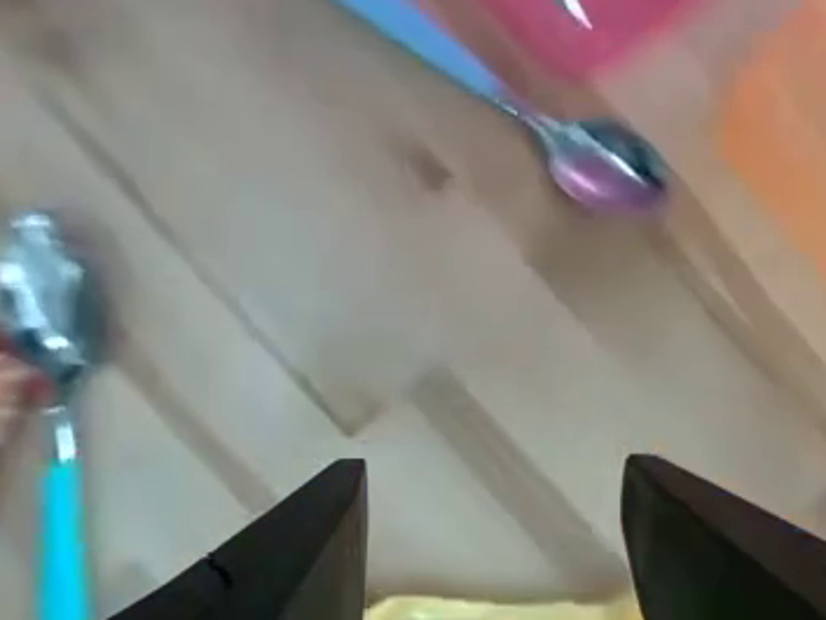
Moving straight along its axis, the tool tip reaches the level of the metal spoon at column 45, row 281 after 145 millimetres.
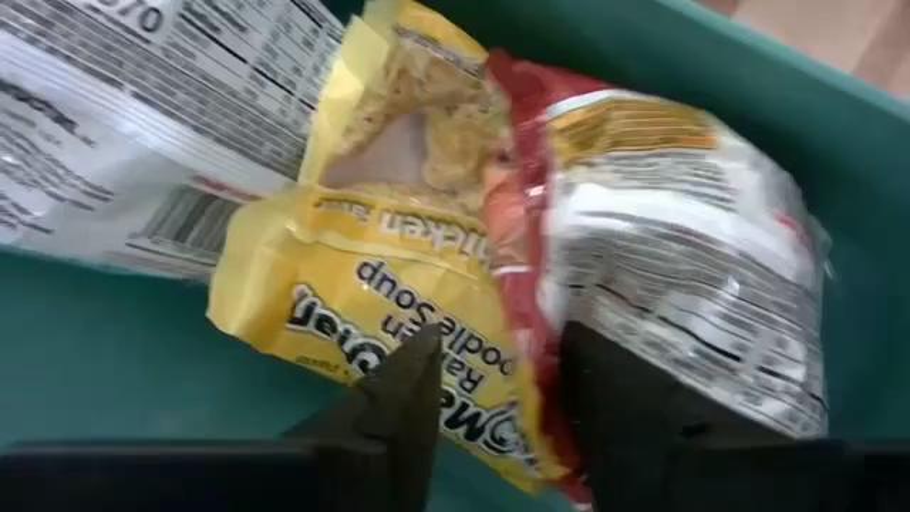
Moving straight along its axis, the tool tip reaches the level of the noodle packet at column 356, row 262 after 39 millimetres.
